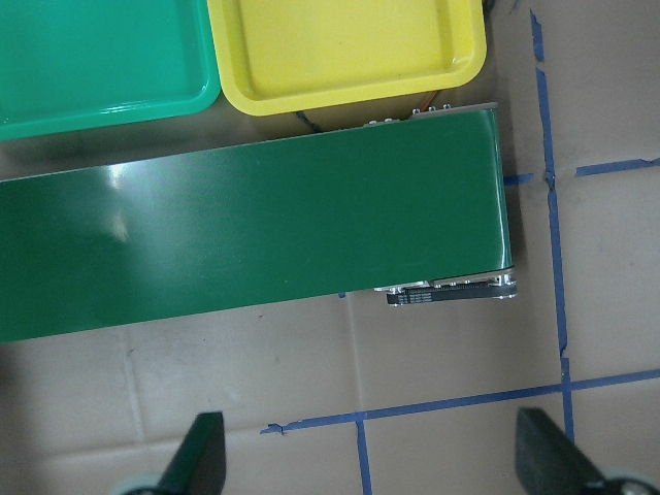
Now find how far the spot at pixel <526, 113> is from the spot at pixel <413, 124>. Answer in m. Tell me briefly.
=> Around 0.154 metres, point to point.
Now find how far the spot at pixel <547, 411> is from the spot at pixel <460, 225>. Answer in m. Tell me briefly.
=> Around 0.266 metres, point to point.
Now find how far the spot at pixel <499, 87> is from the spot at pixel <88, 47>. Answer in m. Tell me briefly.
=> Around 0.427 metres, point to point.
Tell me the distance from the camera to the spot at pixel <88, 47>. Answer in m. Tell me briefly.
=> Approximately 0.483 metres.
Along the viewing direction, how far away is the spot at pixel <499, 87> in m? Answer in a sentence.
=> It's roughly 0.503 metres from the lens.
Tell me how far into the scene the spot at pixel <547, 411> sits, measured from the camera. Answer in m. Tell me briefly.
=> 0.548 metres, roughly.
